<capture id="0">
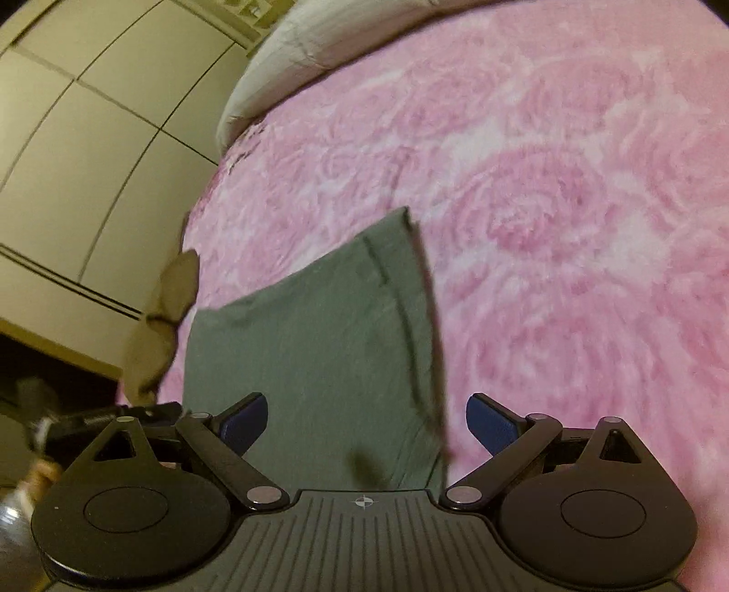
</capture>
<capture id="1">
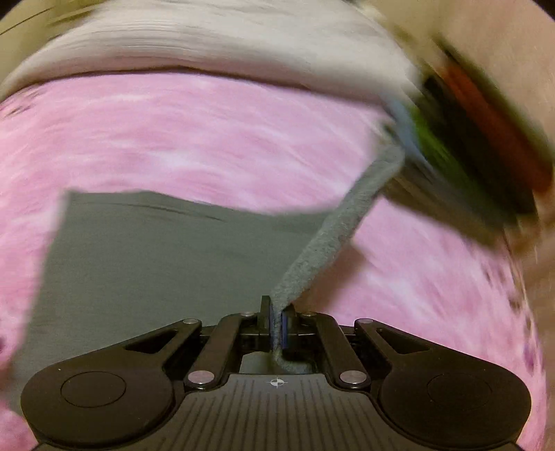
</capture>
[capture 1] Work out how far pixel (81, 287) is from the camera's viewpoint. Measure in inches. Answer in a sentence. Looking through the camera, pixel (81, 287) is about 8.2 inches away.
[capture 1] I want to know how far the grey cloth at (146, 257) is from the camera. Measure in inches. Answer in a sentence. The grey cloth at (146, 257) has a depth from the camera of 9.7 inches.
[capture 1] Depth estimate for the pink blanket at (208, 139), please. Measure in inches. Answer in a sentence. The pink blanket at (208, 139) is at a depth of 14.6 inches.
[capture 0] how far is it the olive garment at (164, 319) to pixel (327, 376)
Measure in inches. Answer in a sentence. Between the olive garment at (164, 319) and pixel (327, 376), the distance is 13.9 inches.
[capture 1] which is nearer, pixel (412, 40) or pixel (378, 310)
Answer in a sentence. Of pixel (412, 40) and pixel (378, 310), the camera is closer to pixel (378, 310).
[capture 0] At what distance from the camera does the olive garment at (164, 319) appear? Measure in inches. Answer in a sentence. Seen from the camera, the olive garment at (164, 319) lies at a depth of 17.5 inches.
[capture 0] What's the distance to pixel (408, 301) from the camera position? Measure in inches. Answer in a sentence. The camera depth at pixel (408, 301) is 8.2 inches.
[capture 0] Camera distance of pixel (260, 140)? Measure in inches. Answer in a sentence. Judging by eye, pixel (260, 140) is 21.6 inches from the camera.
